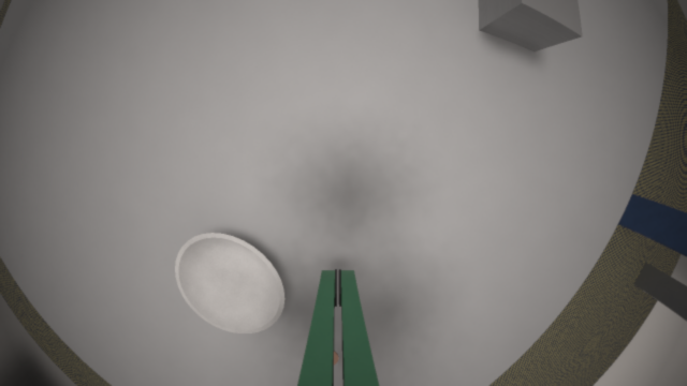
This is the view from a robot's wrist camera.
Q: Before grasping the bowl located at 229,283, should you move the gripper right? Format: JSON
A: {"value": false}
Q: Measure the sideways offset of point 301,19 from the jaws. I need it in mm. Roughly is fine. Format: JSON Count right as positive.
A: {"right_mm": -21}
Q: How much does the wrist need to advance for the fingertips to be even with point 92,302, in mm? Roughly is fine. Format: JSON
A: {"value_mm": 29}
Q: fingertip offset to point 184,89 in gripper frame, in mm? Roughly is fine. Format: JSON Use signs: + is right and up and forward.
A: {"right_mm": -96, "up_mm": 104, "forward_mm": 28}
